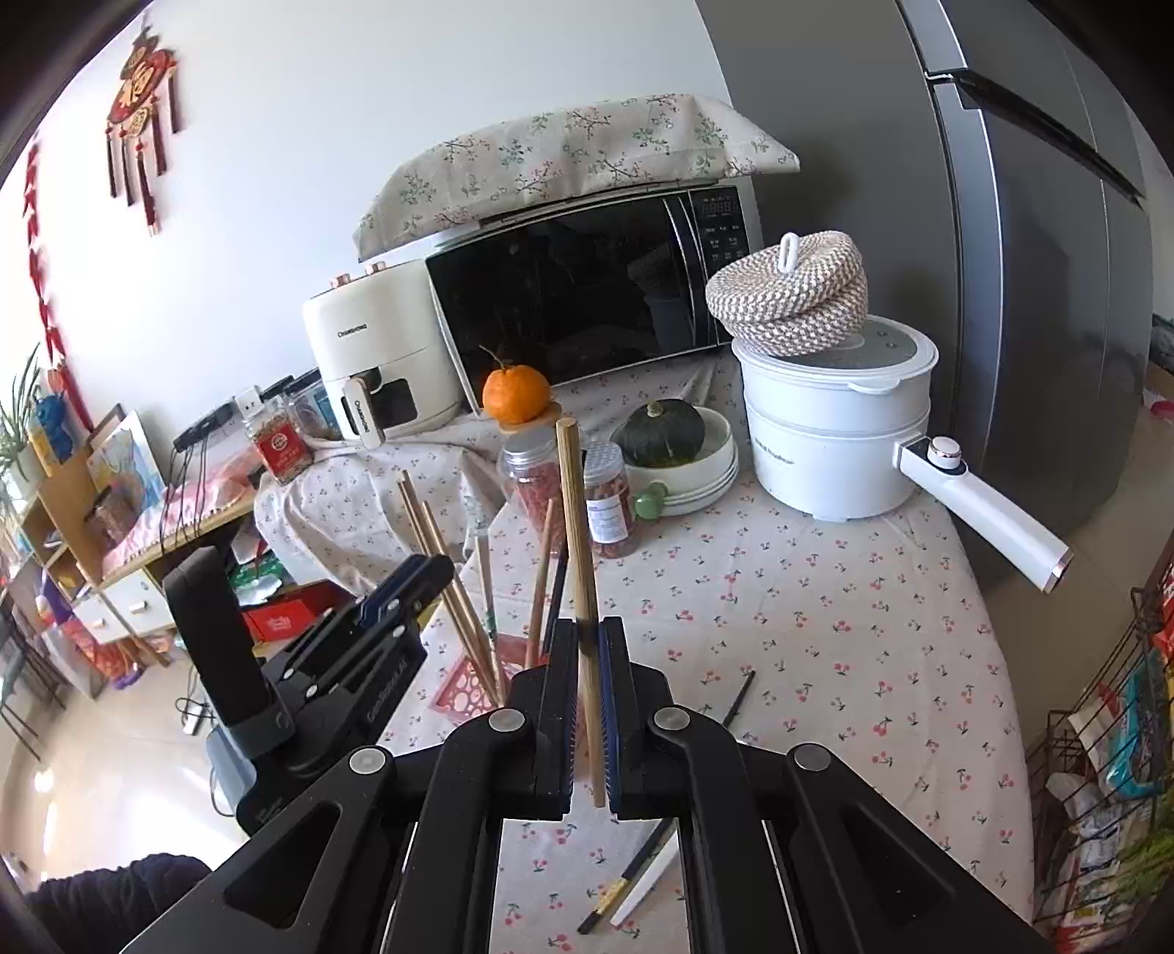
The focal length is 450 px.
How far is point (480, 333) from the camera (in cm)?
57.6
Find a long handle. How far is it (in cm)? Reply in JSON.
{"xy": [955, 492], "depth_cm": 30.3}
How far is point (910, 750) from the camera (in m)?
0.242
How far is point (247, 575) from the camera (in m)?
0.803
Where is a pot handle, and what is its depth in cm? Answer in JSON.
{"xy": [882, 385], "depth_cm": 32.0}
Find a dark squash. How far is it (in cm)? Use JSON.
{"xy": [662, 432], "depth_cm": 50.3}
